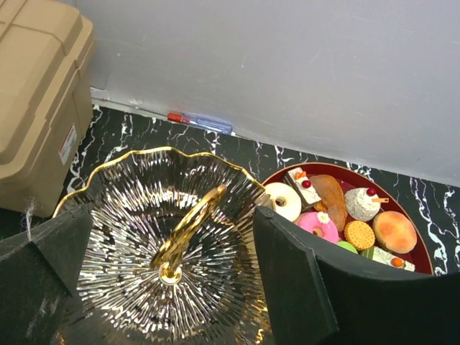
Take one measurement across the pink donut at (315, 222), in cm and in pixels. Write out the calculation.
Actual span ≈ 5.8 cm
Opposite edges: (301, 215), (337, 231)
Apparent span = sqrt((337 - 301)^2 + (231 - 215)^2) = 39 px
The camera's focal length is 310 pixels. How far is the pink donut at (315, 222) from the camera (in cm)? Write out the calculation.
Distance from the camera = focal length * actual span / apparent span = 310 * 5.8 / 39 = 46.1 cm
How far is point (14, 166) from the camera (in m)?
0.289
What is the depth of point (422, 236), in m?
0.526
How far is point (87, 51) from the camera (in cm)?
38.3
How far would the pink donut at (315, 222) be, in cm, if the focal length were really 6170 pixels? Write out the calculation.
Distance from the camera = focal length * actual span / apparent span = 6170 * 5.8 / 39 = 917.6 cm
